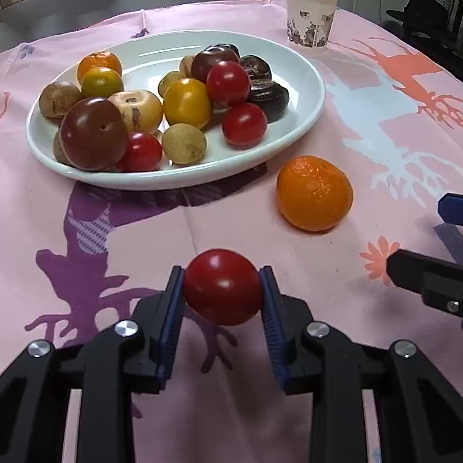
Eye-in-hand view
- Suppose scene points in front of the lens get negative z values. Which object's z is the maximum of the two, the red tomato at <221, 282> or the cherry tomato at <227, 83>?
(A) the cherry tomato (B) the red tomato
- (B) the red tomato
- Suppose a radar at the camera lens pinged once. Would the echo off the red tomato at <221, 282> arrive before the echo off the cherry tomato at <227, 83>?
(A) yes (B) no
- (A) yes
